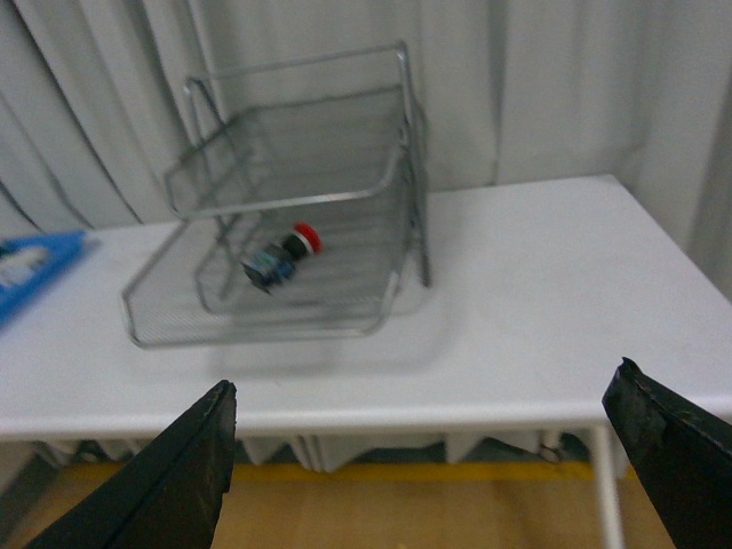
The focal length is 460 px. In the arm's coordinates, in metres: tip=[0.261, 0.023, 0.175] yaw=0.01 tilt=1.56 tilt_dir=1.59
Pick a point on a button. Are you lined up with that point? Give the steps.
Button: at (281, 255)
Going straight down, the gripper lands: below the image
Offset right in the image ≈ -0.117 m
Offset up in the image ≈ 0.330 m
Image right, in the arm's axes = (cos(yaw), sin(yaw)) = (cos(0.01), sin(0.01)) = (1.000, 0.010)
Image up, in the arm's axes = (-sin(yaw), cos(yaw)) = (-0.010, 1.000)
Move = offset right * image right + offset up * image up = -0.117 * (1.000, 0.010) + 0.330 * (-0.010, 1.000) = (-0.120, 0.329) m
New position = tip + move = (0.261, 0.023) + (-0.120, 0.329) = (0.141, 0.352) m
Length of the move = sqrt((-0.120)^2 + 0.329^2) = 0.350 m
Lined up (within 0.02 m)? 0.350 >= 0.02, so no
